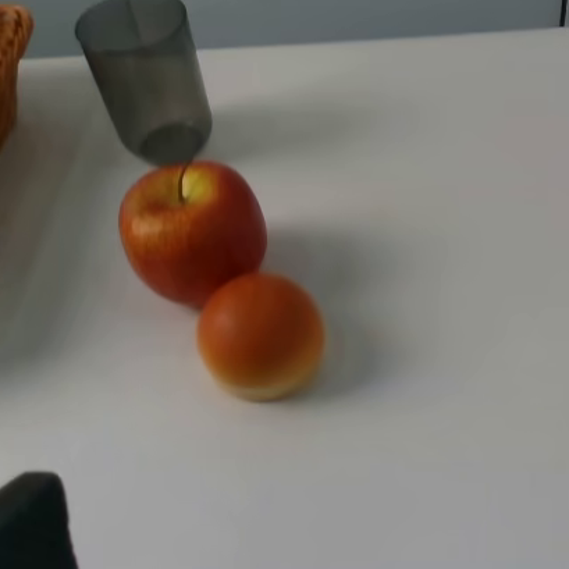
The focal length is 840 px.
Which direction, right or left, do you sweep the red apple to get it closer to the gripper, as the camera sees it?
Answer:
Right
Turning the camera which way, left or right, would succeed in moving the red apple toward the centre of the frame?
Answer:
Left
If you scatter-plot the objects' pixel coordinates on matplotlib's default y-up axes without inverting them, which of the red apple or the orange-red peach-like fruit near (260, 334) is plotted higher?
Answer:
The orange-red peach-like fruit
